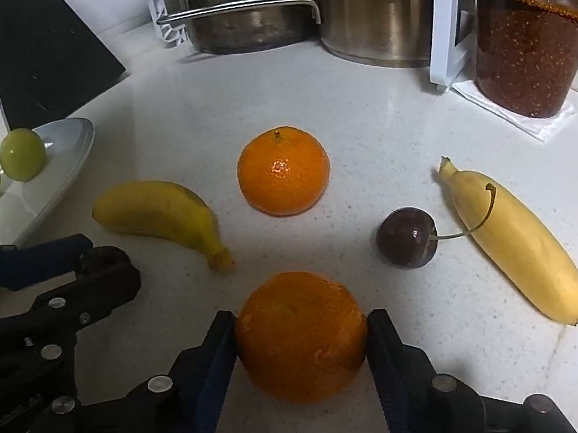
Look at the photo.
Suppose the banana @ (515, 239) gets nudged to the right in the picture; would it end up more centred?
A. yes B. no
B
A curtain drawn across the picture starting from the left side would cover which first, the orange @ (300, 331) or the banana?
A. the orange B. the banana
A
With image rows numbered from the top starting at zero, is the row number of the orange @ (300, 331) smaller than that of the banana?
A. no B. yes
A
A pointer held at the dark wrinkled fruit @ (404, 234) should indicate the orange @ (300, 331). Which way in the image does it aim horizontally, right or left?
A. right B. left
B
